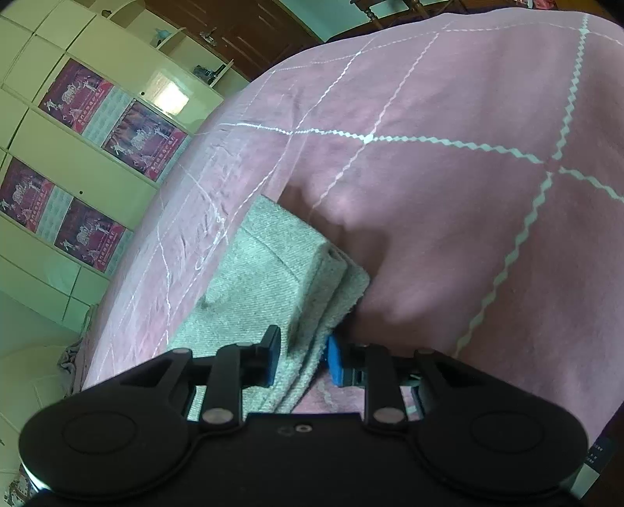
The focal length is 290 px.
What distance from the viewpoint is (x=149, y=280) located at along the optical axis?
1.615 ft

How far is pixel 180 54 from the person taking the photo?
1.512 metres

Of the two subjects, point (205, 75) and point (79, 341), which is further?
point (205, 75)

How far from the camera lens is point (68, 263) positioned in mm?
1441

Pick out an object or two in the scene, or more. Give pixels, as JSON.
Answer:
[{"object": "grey-green pants", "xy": [273, 281]}]

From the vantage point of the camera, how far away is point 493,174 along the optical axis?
119 millimetres

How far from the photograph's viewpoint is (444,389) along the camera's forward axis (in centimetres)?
6.4

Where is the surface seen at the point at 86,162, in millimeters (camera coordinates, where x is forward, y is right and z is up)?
(1287, -1328, 622)

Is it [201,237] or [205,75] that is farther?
[205,75]

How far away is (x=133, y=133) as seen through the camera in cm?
137.7

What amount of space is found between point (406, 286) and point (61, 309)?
2.286 metres

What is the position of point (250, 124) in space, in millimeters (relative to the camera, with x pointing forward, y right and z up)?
(440, -95, 238)

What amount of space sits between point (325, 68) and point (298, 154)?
0.186 metres

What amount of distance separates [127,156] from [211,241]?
159.3 cm

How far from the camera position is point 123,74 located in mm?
1176

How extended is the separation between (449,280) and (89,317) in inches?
82.56

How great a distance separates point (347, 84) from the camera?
0.265m

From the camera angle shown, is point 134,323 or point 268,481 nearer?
point 268,481
